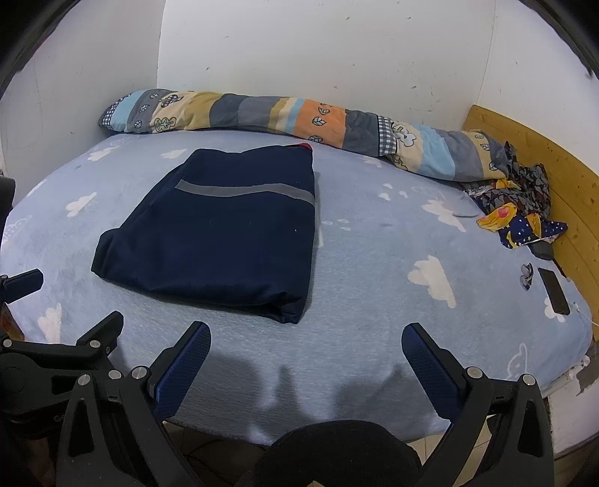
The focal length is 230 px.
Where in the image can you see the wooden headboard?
(562, 180)

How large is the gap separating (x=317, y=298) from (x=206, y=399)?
0.163m

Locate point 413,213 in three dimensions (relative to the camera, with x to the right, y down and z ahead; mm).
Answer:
(236, -91, 448)

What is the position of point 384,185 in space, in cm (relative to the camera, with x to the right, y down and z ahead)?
(20.1, -17.5, 53.1)

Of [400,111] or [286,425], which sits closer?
[286,425]

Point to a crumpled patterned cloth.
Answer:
[520, 209]

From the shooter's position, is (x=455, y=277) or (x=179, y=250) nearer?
(x=179, y=250)

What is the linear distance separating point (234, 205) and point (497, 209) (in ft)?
2.354

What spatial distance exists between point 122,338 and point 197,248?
0.450ft

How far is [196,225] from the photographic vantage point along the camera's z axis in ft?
0.840

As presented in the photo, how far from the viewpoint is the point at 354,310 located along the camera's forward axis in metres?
0.254

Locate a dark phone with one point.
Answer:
[553, 290]

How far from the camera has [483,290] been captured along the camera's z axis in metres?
0.309

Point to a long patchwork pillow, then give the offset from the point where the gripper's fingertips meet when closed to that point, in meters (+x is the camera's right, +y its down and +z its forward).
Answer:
[284, 116], offset (-0.065, -0.495, 0.525)

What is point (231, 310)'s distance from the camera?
232 millimetres

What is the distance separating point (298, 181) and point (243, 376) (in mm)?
283

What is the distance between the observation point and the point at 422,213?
458 millimetres

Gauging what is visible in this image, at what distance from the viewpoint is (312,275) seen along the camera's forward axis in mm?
281

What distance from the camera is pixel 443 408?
6.1 centimetres

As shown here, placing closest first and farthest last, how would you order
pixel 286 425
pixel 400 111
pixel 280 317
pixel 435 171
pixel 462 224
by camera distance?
pixel 286 425 < pixel 280 317 < pixel 462 224 < pixel 435 171 < pixel 400 111

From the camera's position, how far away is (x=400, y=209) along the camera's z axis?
1.478 ft
